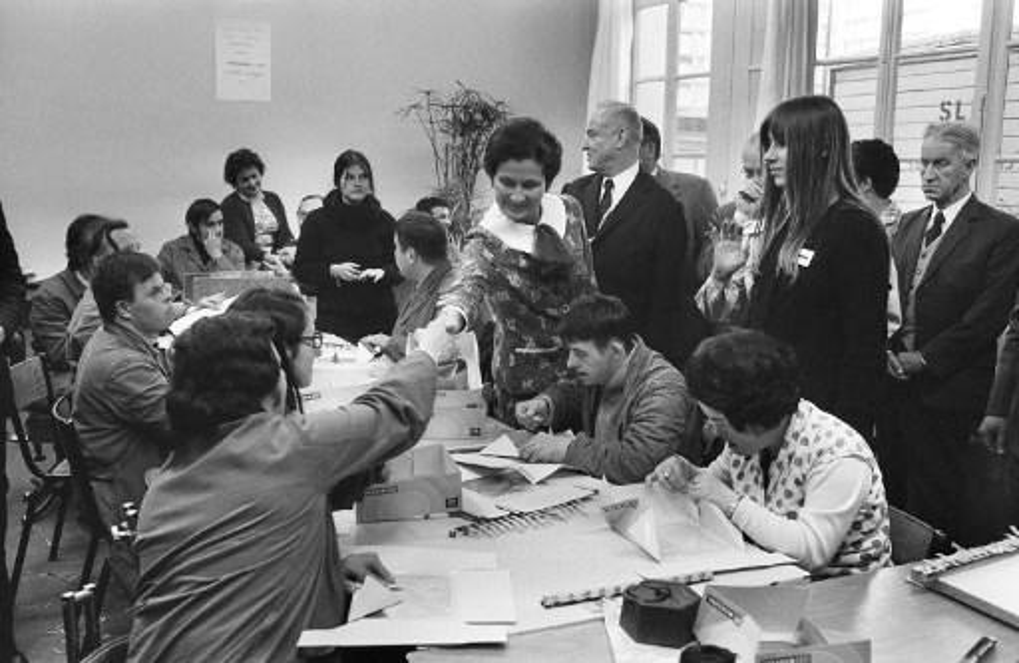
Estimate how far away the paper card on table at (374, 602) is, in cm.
171.4
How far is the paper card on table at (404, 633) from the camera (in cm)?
157.5
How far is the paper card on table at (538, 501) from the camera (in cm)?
228.5
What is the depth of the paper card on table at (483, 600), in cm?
171.9
